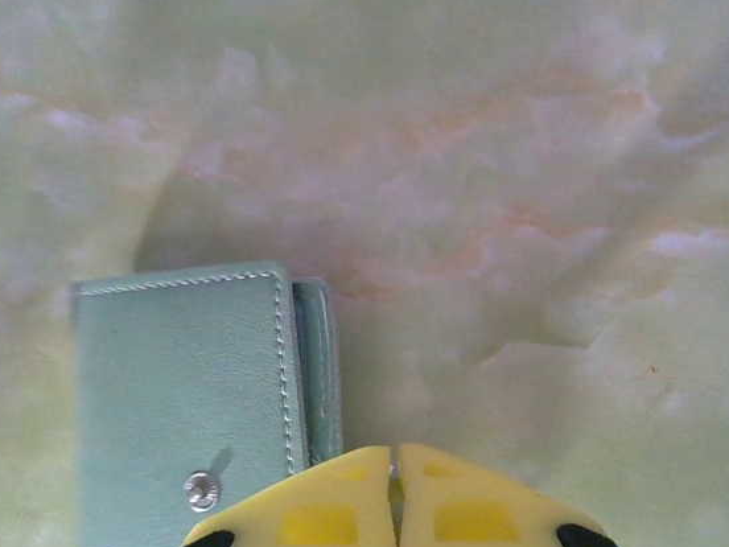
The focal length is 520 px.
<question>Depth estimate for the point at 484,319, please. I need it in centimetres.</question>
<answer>12.6 centimetres.</answer>
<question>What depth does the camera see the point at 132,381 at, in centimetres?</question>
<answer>12.8 centimetres.</answer>
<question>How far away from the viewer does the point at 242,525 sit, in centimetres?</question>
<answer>6.6 centimetres.</answer>
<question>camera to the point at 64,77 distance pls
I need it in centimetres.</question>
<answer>16.3 centimetres.</answer>
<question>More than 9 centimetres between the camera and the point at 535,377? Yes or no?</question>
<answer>Yes.</answer>
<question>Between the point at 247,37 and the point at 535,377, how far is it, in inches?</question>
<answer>4.8 inches.</answer>
